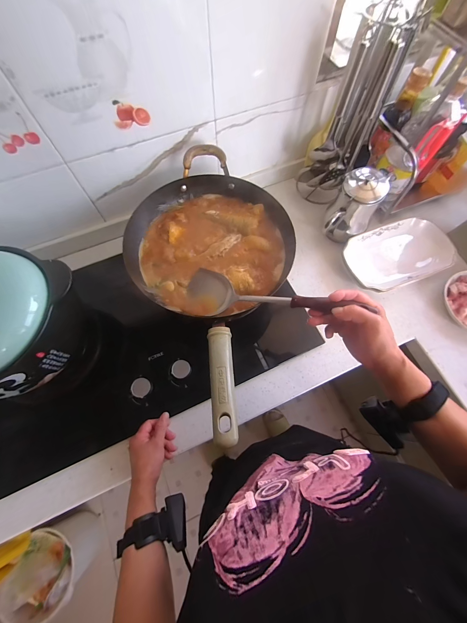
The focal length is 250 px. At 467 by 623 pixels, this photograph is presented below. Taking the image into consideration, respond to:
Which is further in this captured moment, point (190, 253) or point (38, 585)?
point (38, 585)

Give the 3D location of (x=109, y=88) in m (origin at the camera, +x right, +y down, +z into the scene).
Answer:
(-0.214, -0.384, 0.423)

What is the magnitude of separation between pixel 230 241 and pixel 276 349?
39.3 centimetres

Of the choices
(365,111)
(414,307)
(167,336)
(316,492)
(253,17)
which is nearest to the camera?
(316,492)

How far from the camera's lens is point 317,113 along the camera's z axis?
0.634m

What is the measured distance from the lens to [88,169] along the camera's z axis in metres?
0.524

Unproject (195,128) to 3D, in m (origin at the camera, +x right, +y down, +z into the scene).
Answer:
(-0.083, -0.404, 0.541)

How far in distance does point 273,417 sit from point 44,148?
118.9cm

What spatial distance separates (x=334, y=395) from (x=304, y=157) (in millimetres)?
1065

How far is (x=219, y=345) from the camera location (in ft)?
1.264

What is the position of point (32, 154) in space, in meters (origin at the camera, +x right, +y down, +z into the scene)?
(-0.377, -0.295, 0.461)

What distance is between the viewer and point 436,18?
1.469ft

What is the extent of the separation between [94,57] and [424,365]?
0.870 metres

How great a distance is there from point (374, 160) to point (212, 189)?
47.0cm

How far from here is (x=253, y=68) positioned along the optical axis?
0.490 m

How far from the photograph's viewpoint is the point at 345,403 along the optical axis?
47.94 inches

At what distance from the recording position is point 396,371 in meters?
0.339

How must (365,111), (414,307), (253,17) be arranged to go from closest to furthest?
(253,17)
(365,111)
(414,307)

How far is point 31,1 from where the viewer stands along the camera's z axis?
1.055 ft

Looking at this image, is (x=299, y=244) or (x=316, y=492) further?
(x=299, y=244)

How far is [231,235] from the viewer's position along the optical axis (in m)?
0.532

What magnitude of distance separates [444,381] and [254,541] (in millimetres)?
559

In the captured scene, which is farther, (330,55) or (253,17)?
(330,55)
